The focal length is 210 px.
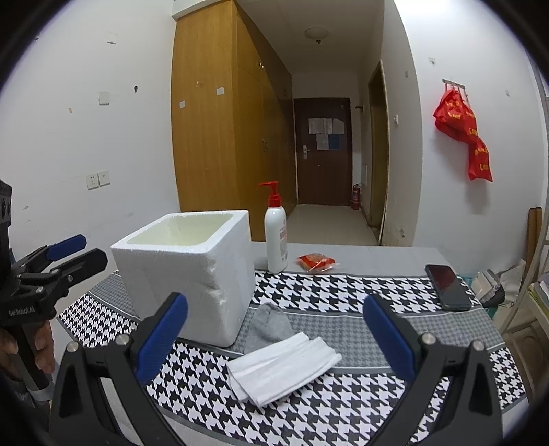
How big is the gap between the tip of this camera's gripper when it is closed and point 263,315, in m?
0.195

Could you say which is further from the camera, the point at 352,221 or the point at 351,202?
the point at 351,202

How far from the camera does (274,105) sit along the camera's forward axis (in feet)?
7.263

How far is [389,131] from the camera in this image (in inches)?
61.84

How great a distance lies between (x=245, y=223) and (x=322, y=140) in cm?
359.1

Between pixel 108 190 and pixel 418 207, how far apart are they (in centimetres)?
191.3

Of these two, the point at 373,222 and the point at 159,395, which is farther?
the point at 373,222

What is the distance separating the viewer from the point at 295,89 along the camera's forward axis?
3146mm

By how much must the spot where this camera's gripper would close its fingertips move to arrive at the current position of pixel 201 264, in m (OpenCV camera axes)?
(-0.081, -0.003, 0.086)

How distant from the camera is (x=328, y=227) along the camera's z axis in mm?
2755

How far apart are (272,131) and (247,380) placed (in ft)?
7.974

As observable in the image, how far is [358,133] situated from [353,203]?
126.6 centimetres

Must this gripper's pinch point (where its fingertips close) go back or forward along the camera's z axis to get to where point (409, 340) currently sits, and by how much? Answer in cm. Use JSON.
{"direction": "back", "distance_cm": 6.7}

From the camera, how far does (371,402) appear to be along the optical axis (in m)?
0.165

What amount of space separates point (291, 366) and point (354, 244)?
87.11 inches

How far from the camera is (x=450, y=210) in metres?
1.015

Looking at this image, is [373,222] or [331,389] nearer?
[331,389]

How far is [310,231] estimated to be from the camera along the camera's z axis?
105.32 inches

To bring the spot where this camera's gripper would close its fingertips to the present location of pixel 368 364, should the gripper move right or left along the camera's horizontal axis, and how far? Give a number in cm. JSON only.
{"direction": "right", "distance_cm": 12.2}

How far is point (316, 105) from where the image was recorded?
318.3 centimetres

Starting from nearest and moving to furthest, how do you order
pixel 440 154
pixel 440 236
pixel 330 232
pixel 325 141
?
pixel 440 154, pixel 440 236, pixel 330 232, pixel 325 141

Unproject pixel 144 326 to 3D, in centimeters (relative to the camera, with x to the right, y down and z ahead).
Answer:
(-5.6, 4.0, 7.2)

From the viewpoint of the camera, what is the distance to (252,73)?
147.7 cm

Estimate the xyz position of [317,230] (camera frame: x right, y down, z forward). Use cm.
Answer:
(55.2, -4.7, 272.0)

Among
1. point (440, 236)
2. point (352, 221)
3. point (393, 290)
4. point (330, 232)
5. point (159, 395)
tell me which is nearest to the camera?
point (159, 395)

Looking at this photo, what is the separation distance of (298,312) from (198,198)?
4.840ft

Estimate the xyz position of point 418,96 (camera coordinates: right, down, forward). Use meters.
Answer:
(0.876, -0.838, 0.849)
